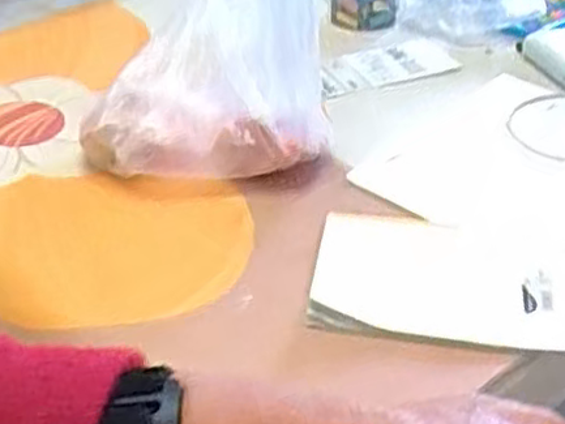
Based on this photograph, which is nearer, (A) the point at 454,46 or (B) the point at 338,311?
(B) the point at 338,311

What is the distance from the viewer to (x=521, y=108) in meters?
0.92

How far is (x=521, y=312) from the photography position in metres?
0.67

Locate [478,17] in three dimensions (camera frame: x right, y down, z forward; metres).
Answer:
(0.246, -0.245, 1.068)

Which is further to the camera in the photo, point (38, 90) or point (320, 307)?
point (38, 90)

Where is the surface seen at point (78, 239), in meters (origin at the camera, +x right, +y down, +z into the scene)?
(-0.201, 0.027, 0.822)

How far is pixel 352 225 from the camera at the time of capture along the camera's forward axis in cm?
75.9

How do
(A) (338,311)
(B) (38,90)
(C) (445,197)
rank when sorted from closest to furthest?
(A) (338,311) → (C) (445,197) → (B) (38,90)

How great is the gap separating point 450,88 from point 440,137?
12.9cm

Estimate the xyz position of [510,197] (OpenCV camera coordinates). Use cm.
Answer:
(21.1, -1.4, 79.7)

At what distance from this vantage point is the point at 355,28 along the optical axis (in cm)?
110.5

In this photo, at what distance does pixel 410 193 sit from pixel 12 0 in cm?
184.6

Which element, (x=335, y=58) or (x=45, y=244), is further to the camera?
(x=335, y=58)

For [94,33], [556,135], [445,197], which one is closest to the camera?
[445,197]

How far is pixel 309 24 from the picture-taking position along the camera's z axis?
2.627 ft

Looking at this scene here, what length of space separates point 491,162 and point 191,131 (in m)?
0.30

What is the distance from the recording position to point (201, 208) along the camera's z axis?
787mm

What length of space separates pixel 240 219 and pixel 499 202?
0.24 meters

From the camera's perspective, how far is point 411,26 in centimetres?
109.4

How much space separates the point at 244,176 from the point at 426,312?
0.23 metres

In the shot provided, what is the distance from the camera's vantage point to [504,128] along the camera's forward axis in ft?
2.92

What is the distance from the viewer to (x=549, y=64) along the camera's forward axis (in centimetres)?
101.1

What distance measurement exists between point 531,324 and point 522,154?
0.25 meters
